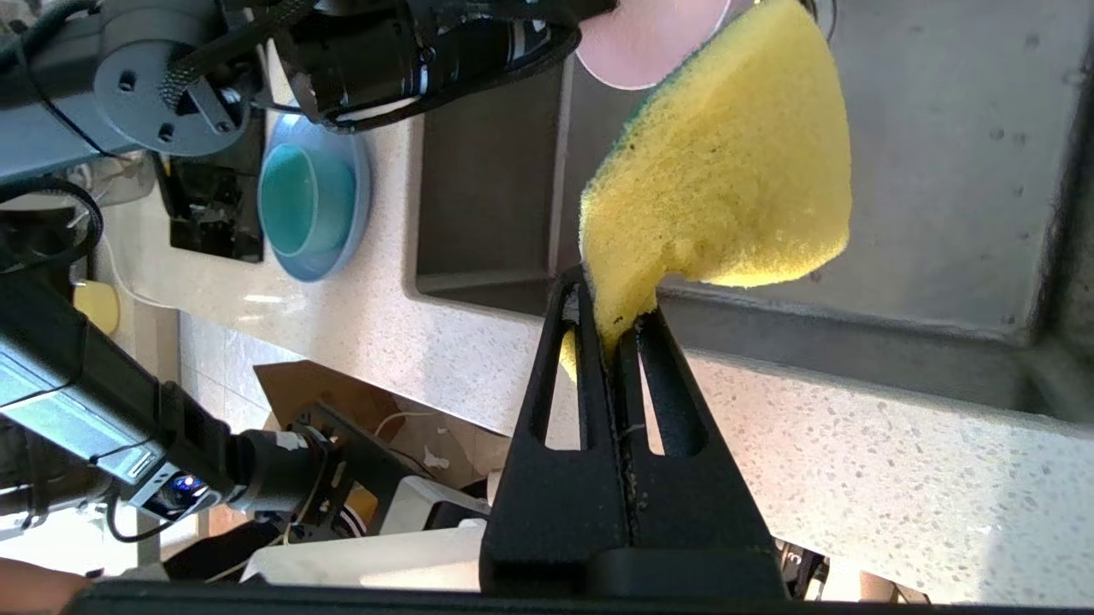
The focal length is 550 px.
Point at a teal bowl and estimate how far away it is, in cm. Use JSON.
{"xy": [305, 182], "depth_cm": 55.8}
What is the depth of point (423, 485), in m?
0.550
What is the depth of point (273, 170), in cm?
56.2
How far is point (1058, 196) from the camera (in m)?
0.392
